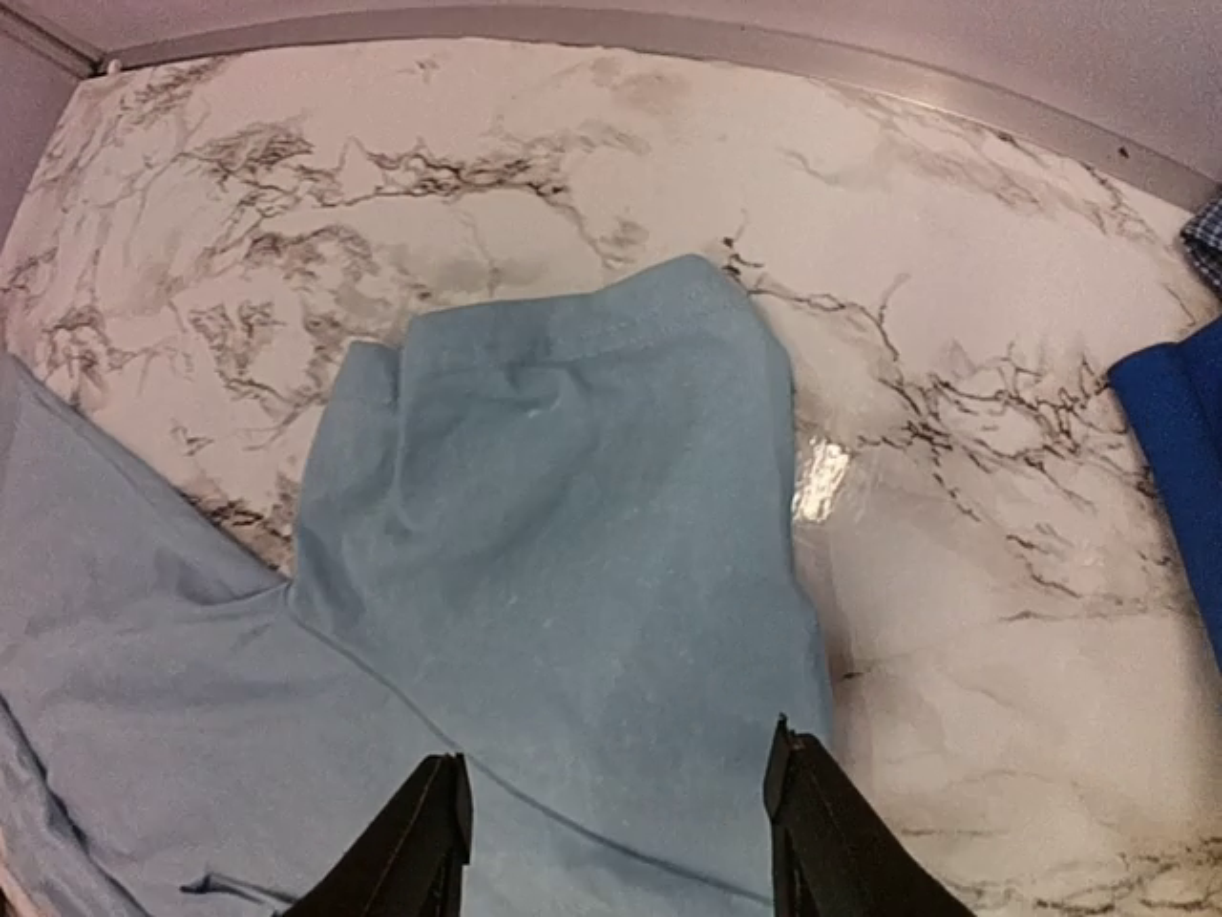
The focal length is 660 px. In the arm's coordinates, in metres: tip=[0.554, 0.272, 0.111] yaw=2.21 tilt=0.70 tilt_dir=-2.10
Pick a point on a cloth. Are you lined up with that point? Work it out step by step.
Cloth: pixel (545, 587)
Going straight down, the gripper lands at: (696, 693)
Error right in the picture ≈ -0.048 m
Error up in the picture ≈ 0.031 m
Picture right, in the arm's axes = (cos(yaw), sin(yaw)) = (cos(2.21), sin(2.21)) = (-0.597, 0.803)
Picture up, in the arm's axes = (-sin(yaw), cos(yaw)) = (-0.803, -0.597)
Move = error right × picture right + error up × picture up = -0.048 × (-0.597, 0.803) + 0.031 × (-0.803, -0.597) = (0.004, -0.057) m
Target = tip + move = (0.554, 0.272) + (0.004, -0.057) = (0.558, 0.215) m
Length of the move = √(0.004² + (-0.057)²) = 0.057 m
Lined up (within 0.02 m)? 0.057 ≥ 0.02, so no
